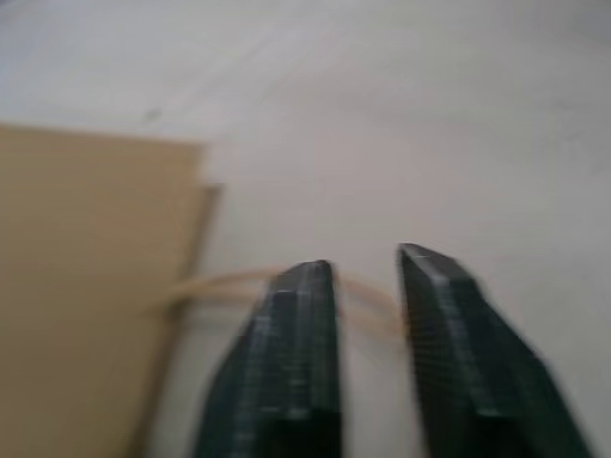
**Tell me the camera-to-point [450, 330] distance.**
2.6 inches

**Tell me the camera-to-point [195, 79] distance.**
10.9 inches

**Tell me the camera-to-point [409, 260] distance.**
3.5 inches

